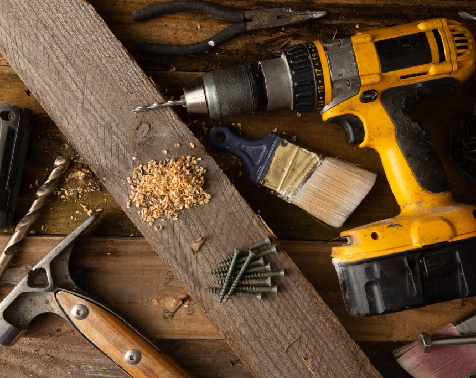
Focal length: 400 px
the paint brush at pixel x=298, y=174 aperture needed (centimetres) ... 4.9
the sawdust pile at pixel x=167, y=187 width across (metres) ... 0.068
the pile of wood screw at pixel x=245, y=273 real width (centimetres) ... 6.8
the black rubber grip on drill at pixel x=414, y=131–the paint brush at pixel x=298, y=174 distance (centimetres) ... 10.2
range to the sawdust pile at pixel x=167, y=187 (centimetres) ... 33.4
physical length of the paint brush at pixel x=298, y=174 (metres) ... 0.149
